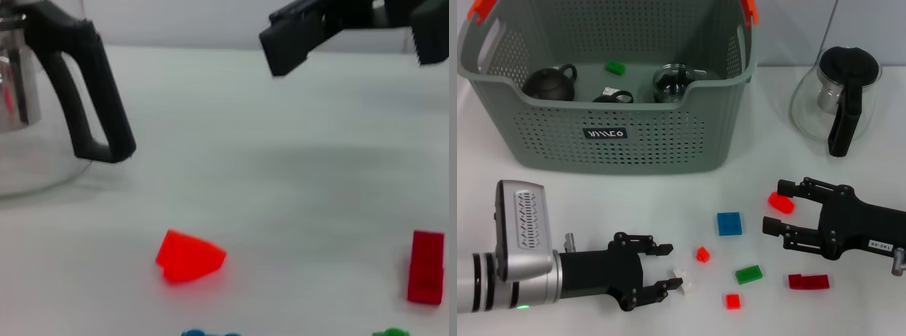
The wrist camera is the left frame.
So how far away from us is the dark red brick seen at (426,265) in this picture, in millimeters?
That's 332 mm.
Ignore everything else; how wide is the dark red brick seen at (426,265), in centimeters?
That'd be about 1.6 cm.
